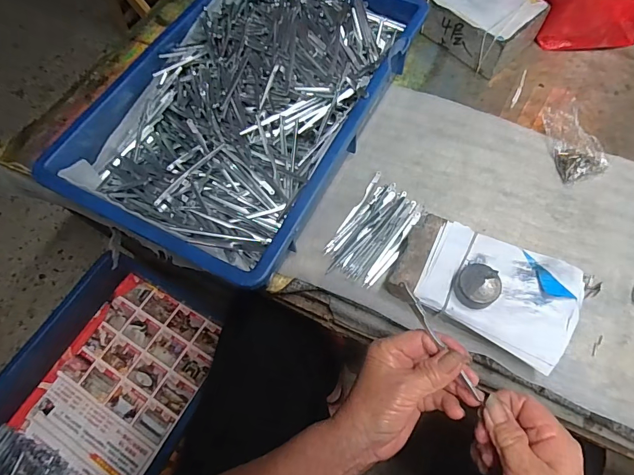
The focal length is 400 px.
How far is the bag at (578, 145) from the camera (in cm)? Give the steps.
Opposite edges: (558, 103), (588, 178)
True size ~ 9.6 cm
Size in the image = sqrt((588 - 558)**2 + (178 - 103)**2) = 81 px
Depth = focal length * true size / size in the image = 400 * 9.6 / 81 = 47.4 cm
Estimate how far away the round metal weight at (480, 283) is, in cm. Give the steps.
Opposite edges: (452, 285), (502, 285)
True size ~ 4.6 cm
Size in the image = 502 - 452 = 50 px
Depth = focal length * true size / size in the image = 400 * 4.6 / 50 = 36.8 cm
